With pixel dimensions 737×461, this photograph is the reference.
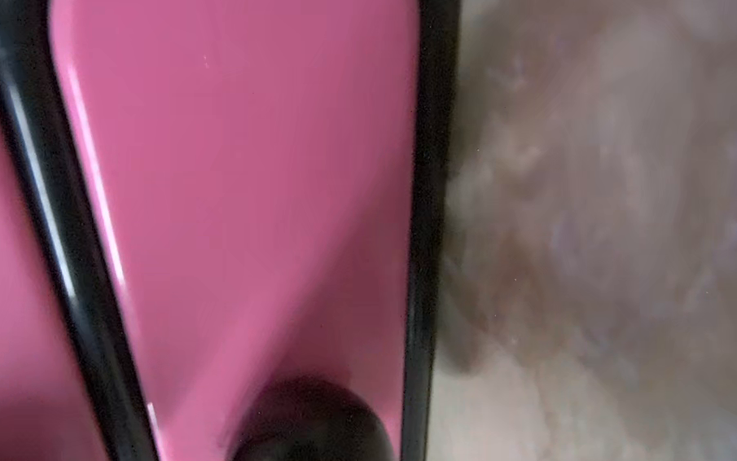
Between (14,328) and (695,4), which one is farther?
(14,328)

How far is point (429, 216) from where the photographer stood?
0.300ft

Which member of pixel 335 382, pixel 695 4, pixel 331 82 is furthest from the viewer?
pixel 335 382

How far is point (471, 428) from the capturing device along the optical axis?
0.10 m

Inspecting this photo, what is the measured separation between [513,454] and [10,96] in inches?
3.43

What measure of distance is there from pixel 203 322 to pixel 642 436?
0.06 m

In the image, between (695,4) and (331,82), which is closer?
(695,4)

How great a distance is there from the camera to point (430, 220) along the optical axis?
0.303 feet

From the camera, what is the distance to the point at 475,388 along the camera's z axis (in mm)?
98

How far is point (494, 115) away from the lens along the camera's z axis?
80mm

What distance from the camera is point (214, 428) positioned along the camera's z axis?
0.305ft

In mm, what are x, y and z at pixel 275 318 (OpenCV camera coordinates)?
(-15, 14, 88)

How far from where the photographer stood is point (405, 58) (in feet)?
0.25

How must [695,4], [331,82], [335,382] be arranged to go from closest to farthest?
[695,4] < [331,82] < [335,382]

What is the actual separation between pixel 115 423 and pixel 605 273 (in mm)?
78

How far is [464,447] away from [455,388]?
0.036ft

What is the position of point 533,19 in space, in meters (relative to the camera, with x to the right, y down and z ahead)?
(0.020, -0.024, 0.070)

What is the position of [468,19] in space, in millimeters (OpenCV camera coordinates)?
(14, -28, 83)

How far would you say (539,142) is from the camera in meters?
0.07

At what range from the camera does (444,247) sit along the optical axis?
0.324 ft

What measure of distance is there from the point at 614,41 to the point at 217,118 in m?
0.05

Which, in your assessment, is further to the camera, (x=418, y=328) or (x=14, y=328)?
(x=418, y=328)
